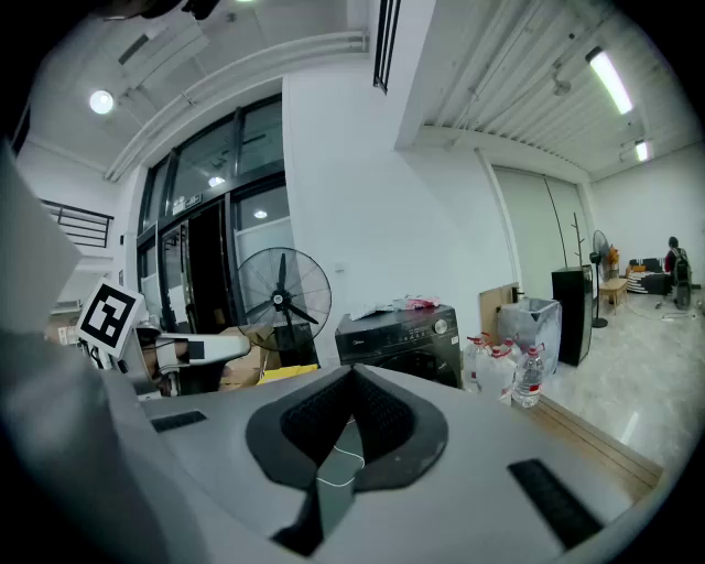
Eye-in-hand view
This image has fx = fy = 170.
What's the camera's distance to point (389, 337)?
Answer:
709 mm
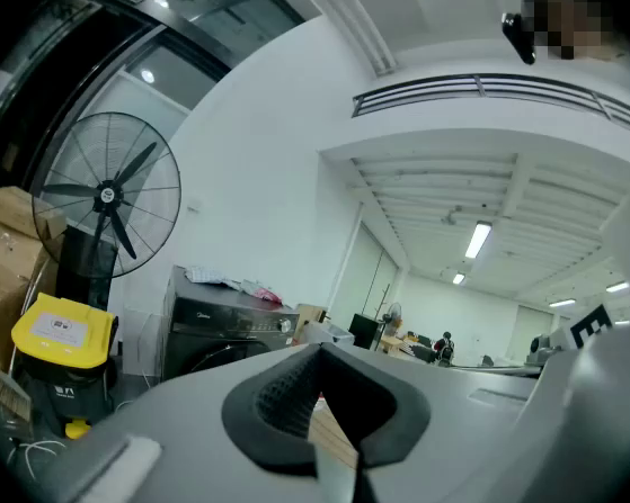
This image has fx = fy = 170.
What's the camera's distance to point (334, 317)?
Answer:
2720 mm
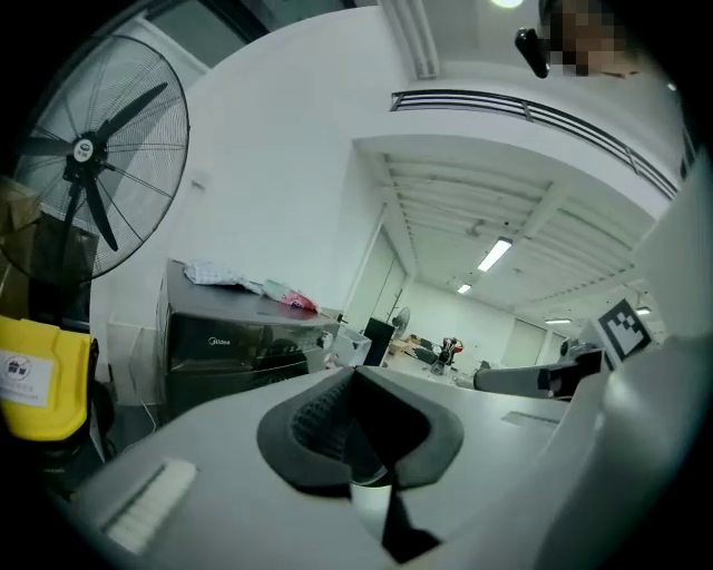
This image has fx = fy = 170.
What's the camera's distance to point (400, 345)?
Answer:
4654 mm
